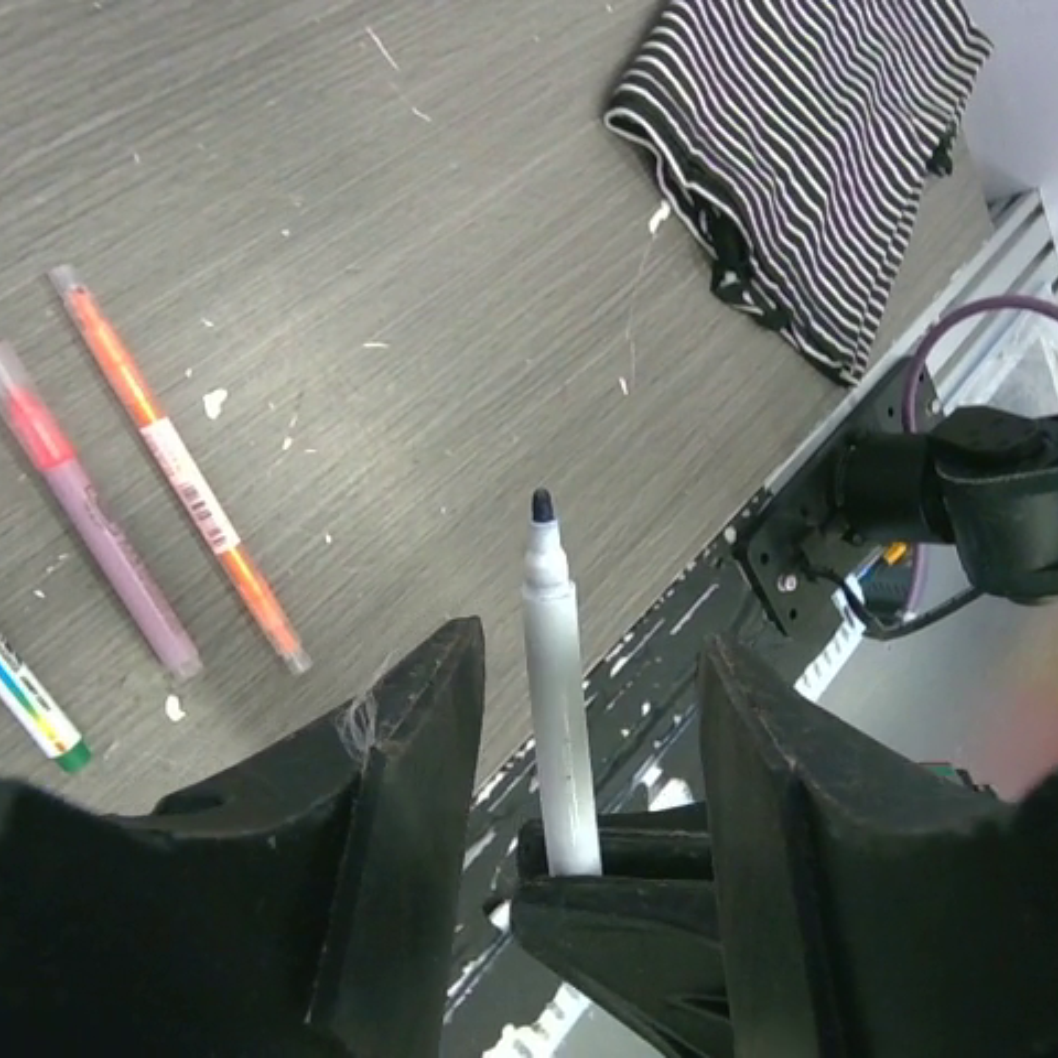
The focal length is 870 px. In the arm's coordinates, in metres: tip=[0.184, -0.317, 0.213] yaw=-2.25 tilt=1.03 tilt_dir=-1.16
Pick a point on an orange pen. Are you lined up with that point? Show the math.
Orange pen: pixel (115, 362)
Going straight down, the gripper lands at: (248, 568)
Error right in the image ≈ -0.043 m
Error up in the image ≈ 0.067 m
Image right, in the arm's axes = (cos(yaw), sin(yaw)) = (cos(-2.25), sin(-2.25)) = (-0.628, -0.778)
Image up, in the arm's axes = (-sin(yaw), cos(yaw)) = (0.778, -0.628)
Move = error right × image right + error up × image up = -0.043 × (-0.628, -0.778) + 0.067 × (0.778, -0.628) = (0.079, -0.009) m
Goal = tip + move = (0.184, -0.317) + (0.079, -0.009) = (0.263, -0.326) m
Length of the move = √(0.079² + (-0.009)²) = 0.080 m
Lined up (within 0.02 m)? 0.080 ≥ 0.02, so no
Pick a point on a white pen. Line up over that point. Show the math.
White pen: pixel (552, 596)
Going straight down, the gripper lands at: (248, 568)
Error right in the image ≈ -0.011 m (measured parallel to the ground, though from here the point appears right of the landing spot)
Error up in the image ≈ 0.008 m (measured parallel to the ground, though from here the point appears below the landing spot)
Image right, in the arm's axes = (cos(yaw), sin(yaw)) = (cos(-2.25), sin(-2.25)) = (-0.628, -0.778)
Image up, in the arm's axes = (-sin(yaw), cos(yaw)) = (0.778, -0.628)
Move = error right × image right + error up × image up = -0.011 × (-0.628, -0.778) + 0.008 × (0.778, -0.628) = (0.013, 0.004) m
Goal = tip + move = (0.184, -0.317) + (0.013, 0.004) = (0.197, -0.313) m
Length of the move = √(0.013² + 0.004²) = 0.014 m
Already lined up (within 0.02 m)? 0.014 < 0.02, so yes
